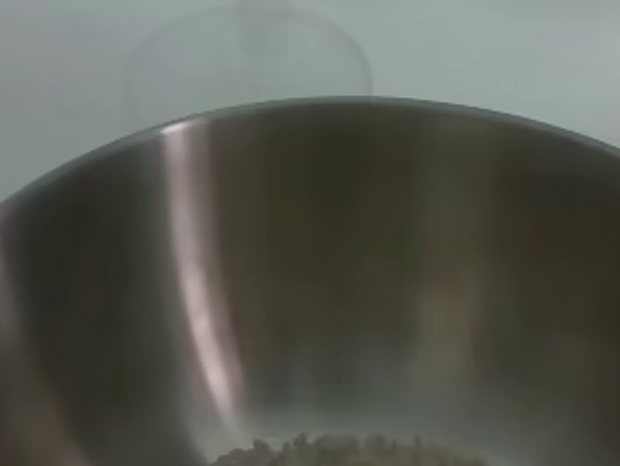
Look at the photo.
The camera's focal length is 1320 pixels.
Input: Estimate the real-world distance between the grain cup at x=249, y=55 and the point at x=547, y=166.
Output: around 187 millimetres
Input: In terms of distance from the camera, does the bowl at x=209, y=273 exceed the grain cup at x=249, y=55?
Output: no
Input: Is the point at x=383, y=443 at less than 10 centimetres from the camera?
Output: no
